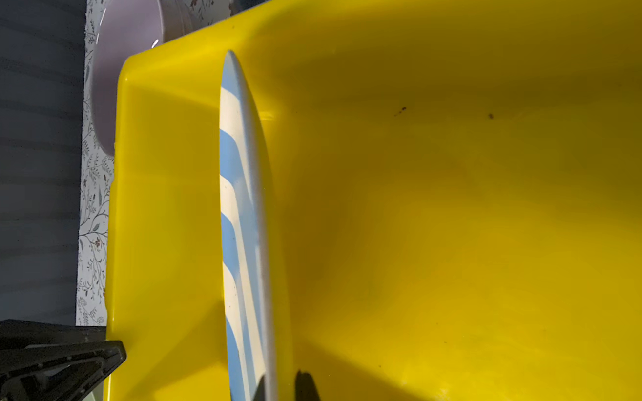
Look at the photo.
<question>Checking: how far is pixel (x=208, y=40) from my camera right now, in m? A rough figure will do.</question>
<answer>0.15 m</answer>
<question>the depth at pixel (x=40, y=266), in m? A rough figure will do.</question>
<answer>0.53 m</answer>
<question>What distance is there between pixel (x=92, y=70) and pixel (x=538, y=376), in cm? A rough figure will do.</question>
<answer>43 cm</answer>
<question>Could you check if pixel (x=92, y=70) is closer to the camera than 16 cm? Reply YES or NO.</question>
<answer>NO</answer>
